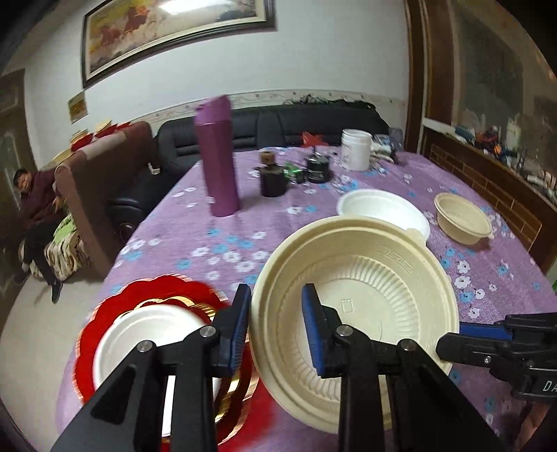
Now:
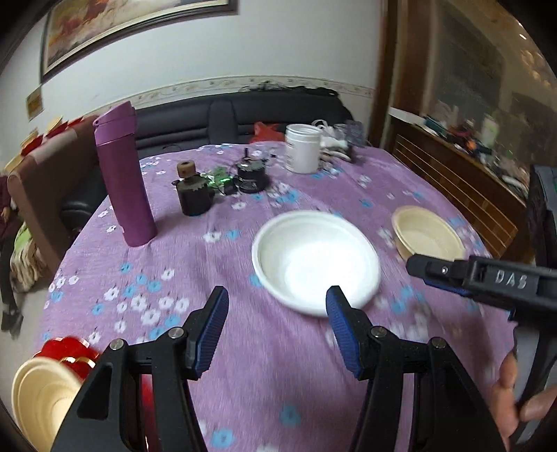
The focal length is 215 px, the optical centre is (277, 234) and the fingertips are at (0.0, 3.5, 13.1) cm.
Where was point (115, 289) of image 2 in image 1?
[204, 248]
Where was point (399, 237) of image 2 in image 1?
[441, 213]
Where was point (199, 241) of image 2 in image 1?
[283, 213]
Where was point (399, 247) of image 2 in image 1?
[441, 222]
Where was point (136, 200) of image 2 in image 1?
[228, 176]
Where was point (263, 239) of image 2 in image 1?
[344, 205]
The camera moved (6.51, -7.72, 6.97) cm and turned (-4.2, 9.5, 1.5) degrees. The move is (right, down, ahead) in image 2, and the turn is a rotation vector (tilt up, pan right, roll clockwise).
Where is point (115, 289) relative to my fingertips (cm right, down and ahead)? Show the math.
Same point in image 1: (204, 248)
Lens distortion: too large to triangulate
Estimated depth ≈ 23.8 cm
Right of the camera ≈ -23.6 cm
Down from the camera ≈ 8.0 cm
From the fingertips = (right, down, depth) - fingertips = (-23.6, 8.0, 23.8) - (0.0, 3.5, 13.1) = (-23.6, 4.5, 10.7) cm
Between the fingers? no
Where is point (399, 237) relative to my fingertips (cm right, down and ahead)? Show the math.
Same point in image 1: (441, 213)
Lens distortion: too large to triangulate
Estimated depth ≈ 28.4 cm
Right of the camera ≈ 18.2 cm
Down from the camera ≈ 0.5 cm
From the fingertips = (right, down, depth) - fingertips = (18.2, 0.5, 28.4) - (0.0, 3.5, 13.1) = (18.2, -3.0, 15.3) cm
Between the fingers? no
